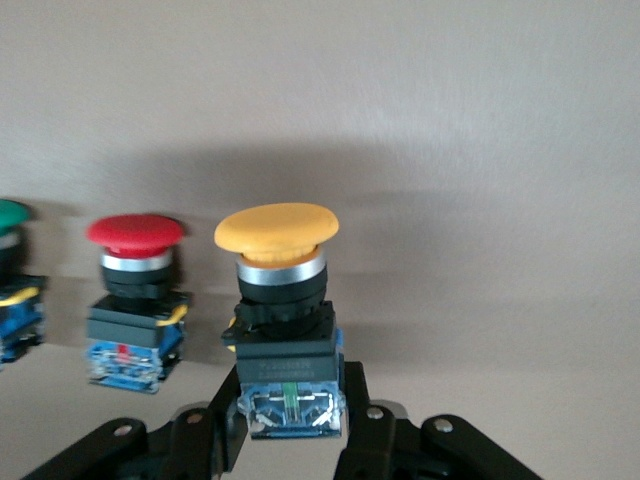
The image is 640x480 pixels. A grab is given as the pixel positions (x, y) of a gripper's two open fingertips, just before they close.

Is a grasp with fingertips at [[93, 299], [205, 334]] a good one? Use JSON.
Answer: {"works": true}

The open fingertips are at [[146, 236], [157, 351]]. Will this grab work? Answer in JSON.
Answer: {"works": false, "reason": "too_narrow"}

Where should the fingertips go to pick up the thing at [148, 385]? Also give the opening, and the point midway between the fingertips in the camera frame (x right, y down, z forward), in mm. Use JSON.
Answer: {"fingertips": [[93, 285], [211, 307]], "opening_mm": 61, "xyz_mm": [-85, 27, 192]}

